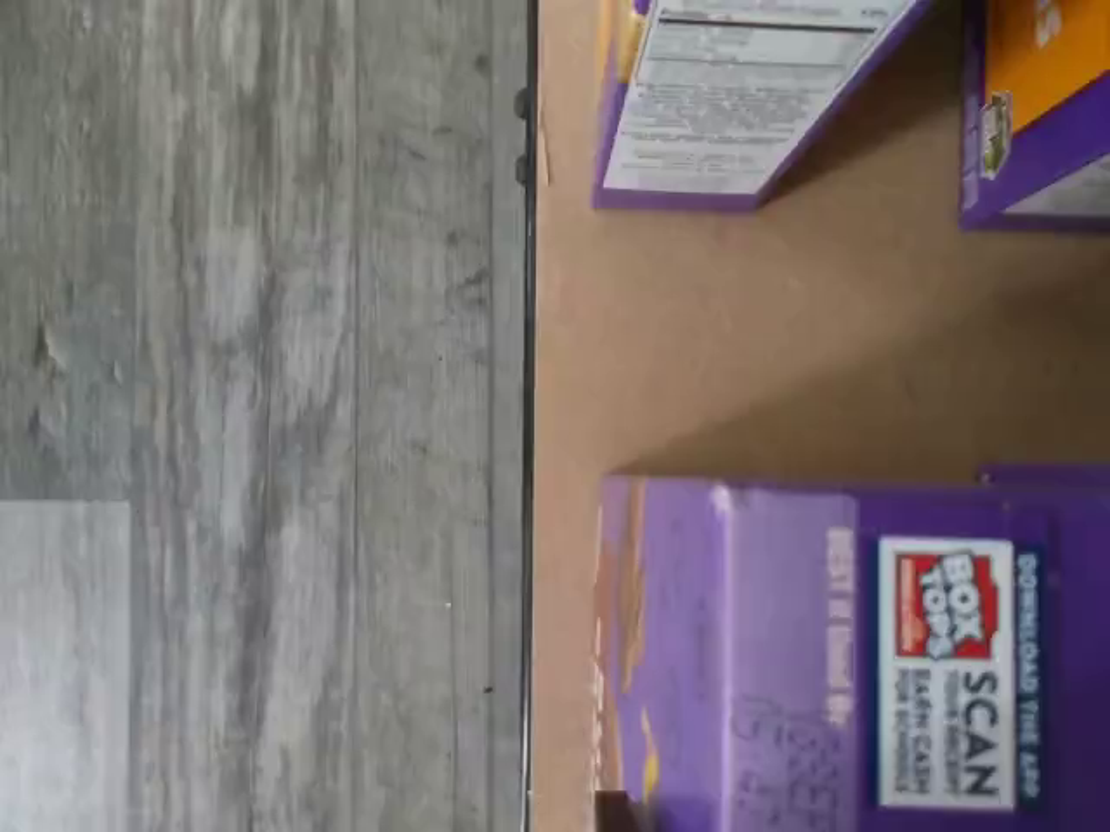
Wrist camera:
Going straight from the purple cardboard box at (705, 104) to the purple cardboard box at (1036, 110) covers 3.8 inches.
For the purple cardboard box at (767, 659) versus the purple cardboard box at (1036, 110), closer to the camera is the purple cardboard box at (767, 659).
